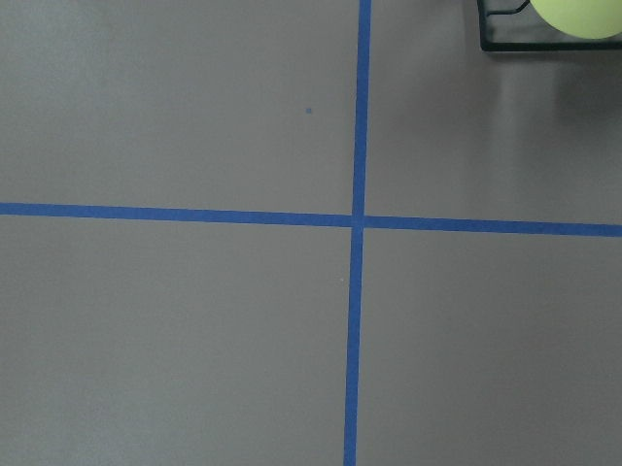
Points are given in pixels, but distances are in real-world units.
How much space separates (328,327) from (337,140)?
6.22 inches

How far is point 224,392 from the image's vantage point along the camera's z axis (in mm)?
379

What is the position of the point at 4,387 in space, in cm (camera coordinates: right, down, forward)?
(-26.1, 13.1, 38.2)

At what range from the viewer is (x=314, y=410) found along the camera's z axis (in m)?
0.38

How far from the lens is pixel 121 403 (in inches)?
14.97

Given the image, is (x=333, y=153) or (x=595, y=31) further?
(x=333, y=153)

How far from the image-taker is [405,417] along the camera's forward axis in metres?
0.38

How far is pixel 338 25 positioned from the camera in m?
0.38

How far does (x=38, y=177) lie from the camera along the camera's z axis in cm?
38.4

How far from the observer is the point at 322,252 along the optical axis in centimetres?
37.9

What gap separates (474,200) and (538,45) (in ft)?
0.45

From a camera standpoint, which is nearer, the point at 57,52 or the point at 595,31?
the point at 595,31

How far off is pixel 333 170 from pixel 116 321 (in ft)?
0.73

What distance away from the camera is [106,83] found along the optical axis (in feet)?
1.26

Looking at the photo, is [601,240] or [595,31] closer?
[595,31]

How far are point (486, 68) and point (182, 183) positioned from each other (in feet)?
0.90

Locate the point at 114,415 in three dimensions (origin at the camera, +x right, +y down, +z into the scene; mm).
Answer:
(-166, 152, 380)

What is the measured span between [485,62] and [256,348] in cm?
30.8

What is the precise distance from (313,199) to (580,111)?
0.24 meters

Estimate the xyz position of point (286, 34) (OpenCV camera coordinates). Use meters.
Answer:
(-0.021, -0.170, 0.382)

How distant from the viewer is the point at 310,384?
37.8cm
